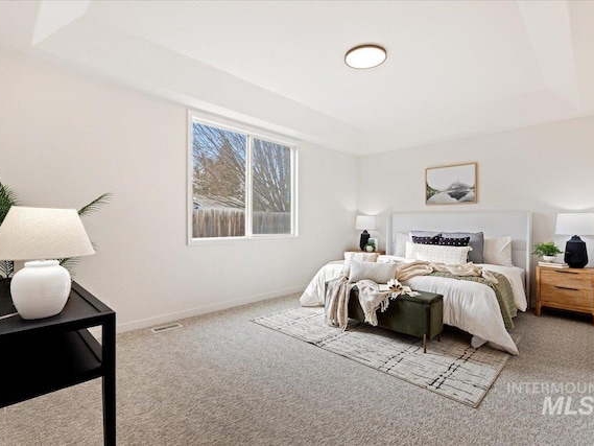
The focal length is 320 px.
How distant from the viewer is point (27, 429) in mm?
1765

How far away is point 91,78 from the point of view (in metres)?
3.04

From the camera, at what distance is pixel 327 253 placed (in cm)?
556

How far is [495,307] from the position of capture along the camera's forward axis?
2.74 metres

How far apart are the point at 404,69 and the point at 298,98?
1383mm

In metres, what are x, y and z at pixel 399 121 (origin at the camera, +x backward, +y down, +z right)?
(-5.02, -1.58, 1.60)

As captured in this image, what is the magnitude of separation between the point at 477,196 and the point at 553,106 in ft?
4.64

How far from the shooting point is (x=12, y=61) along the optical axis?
8.75 feet

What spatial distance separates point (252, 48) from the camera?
9.79 feet

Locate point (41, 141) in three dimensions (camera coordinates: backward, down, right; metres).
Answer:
(-2.79, -0.70, -2.19)

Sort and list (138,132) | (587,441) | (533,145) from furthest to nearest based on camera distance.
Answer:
(533,145) > (138,132) > (587,441)

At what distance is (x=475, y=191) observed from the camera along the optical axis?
473cm

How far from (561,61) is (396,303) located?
258 cm

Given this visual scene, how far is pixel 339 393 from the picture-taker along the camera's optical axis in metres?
2.10

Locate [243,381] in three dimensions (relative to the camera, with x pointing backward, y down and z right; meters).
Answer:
(-2.26, 1.11, -0.37)

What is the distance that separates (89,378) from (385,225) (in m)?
5.05

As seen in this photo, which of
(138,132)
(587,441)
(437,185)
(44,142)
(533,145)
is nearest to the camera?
(587,441)

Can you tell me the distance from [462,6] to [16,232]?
3072mm

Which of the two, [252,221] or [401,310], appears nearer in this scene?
[401,310]

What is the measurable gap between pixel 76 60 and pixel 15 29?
0.41 meters

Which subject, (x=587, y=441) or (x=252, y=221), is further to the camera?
(x=252, y=221)

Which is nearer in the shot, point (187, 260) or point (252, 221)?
point (187, 260)

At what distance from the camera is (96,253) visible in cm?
303
